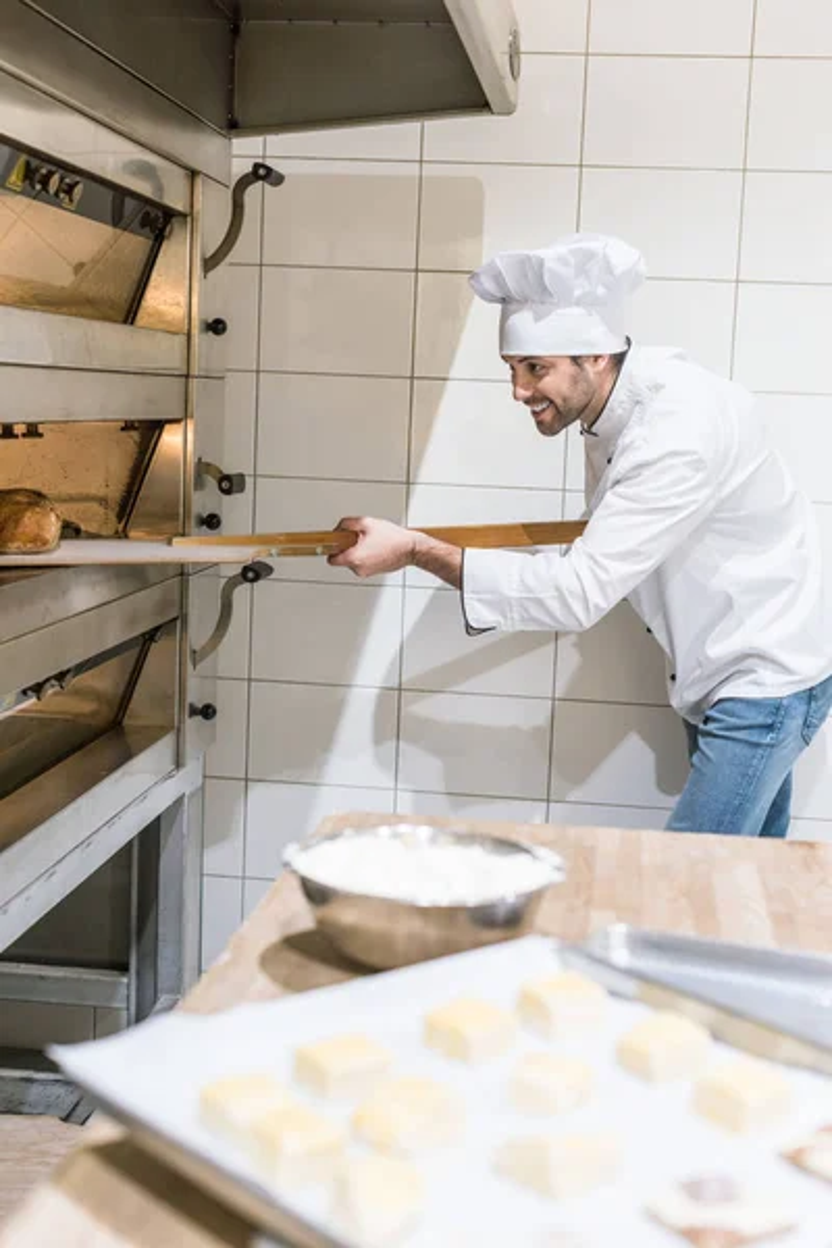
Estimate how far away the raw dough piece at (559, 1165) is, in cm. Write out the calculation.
Edge pixels: (496, 1168), (622, 1160)
True size ≈ 6.8 cm
Size in the image = √((622 - 496)² + (1168 - 1160)²) = 126 px
Focal length ≈ 1440 px
Depth = focal length · true size / size in the image = 1440 · 6.8 / 126 = 77.7 cm
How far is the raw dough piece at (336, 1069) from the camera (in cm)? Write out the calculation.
Edge pixels: (294, 1071), (390, 1060)
True size ≈ 5.8 cm
Size in the image = √((390 - 294)² + (1071 - 1060)²) = 97 px
Depth = focal length · true size / size in the image = 1440 · 5.8 / 97 = 86.1 cm
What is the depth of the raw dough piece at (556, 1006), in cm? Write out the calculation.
Edge pixels: (517, 1006), (606, 1006)
True size ≈ 6.0 cm
Size in the image = 606 - 517 = 89 px
Depth = focal length · true size / size in the image = 1440 · 6.0 / 89 = 97.1 cm
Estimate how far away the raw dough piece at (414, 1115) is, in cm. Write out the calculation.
Edge pixels: (352, 1116), (464, 1116)
True size ≈ 6.3 cm
Size in the image = 464 - 352 = 112 px
Depth = focal length · true size / size in the image = 1440 · 6.3 / 112 = 81.0 cm
